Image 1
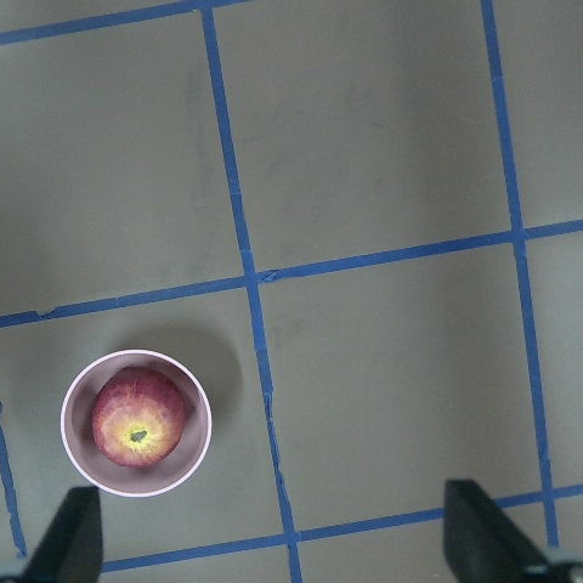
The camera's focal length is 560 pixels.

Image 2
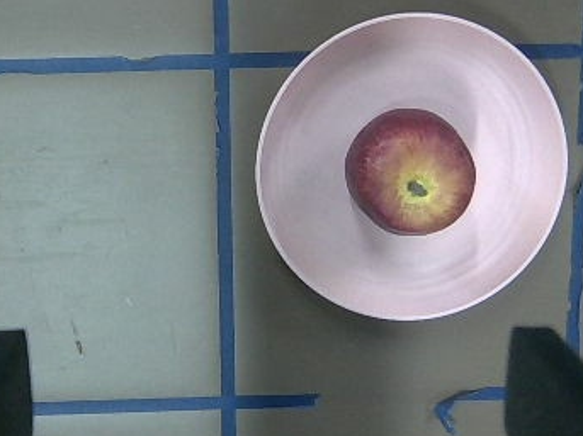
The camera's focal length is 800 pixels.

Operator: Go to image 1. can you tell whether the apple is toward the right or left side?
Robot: Left
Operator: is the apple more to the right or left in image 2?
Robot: Right
